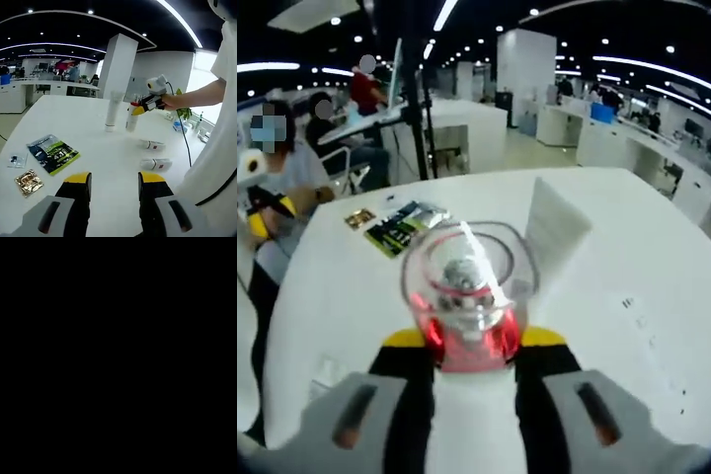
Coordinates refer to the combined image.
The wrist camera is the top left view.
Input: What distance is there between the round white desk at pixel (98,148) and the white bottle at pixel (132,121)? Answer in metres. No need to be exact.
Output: approx. 0.17 m
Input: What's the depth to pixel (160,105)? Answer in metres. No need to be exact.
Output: approx. 0.41 m
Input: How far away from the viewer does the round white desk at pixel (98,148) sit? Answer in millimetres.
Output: approx. 338 mm
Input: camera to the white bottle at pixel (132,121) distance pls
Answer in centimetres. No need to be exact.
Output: approx. 41 cm
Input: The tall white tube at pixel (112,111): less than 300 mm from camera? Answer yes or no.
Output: no
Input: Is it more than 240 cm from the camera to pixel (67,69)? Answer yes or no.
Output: yes
